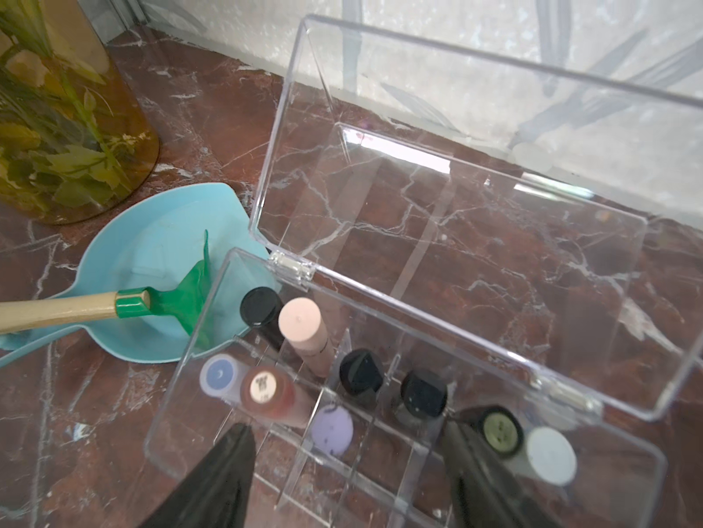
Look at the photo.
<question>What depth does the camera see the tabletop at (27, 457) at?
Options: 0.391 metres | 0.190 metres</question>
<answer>0.190 metres</answer>
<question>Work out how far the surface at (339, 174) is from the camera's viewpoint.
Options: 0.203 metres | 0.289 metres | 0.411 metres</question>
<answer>0.289 metres</answer>
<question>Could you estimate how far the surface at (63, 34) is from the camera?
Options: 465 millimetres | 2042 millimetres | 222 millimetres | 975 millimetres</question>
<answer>222 millimetres</answer>
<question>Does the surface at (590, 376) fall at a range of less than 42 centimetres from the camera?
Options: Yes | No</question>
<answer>Yes</answer>
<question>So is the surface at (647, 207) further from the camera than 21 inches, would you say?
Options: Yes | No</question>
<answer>No</answer>
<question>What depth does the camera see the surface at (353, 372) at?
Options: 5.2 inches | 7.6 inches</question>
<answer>5.2 inches</answer>
